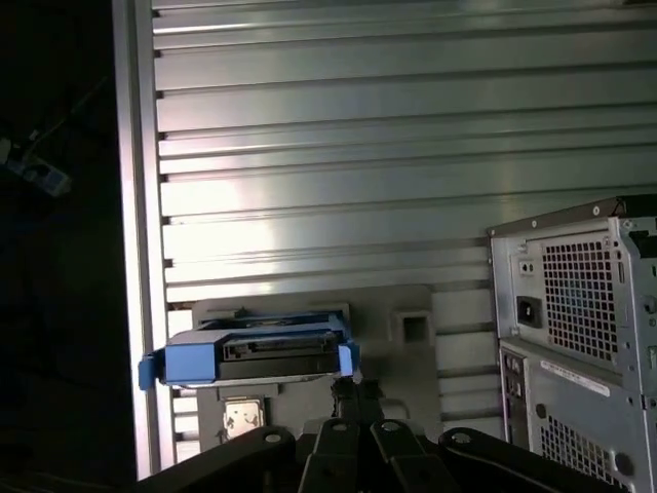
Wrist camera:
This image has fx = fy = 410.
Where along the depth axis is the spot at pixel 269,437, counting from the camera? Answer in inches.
~4.3 inches.
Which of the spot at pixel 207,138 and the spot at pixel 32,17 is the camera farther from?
The spot at pixel 32,17.
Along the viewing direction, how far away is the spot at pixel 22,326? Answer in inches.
~45.0 inches.
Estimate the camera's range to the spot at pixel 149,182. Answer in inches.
~14.7 inches.
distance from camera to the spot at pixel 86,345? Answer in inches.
~45.4 inches.
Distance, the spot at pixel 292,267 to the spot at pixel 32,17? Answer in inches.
~53.8 inches.
